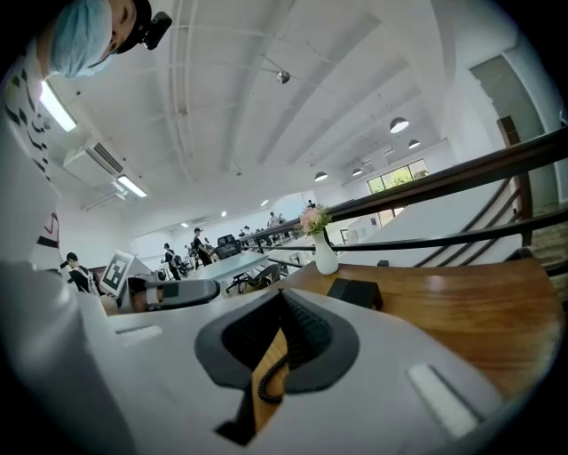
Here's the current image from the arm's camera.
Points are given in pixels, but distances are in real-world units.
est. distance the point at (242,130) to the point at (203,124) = 1.2 metres
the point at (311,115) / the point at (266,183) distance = 3.2 metres
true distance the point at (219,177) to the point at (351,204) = 5.9 metres
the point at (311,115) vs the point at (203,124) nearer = The point at (203,124)
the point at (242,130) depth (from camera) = 3.5 metres
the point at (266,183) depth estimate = 5.7 metres
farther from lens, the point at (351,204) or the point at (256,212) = The point at (256,212)
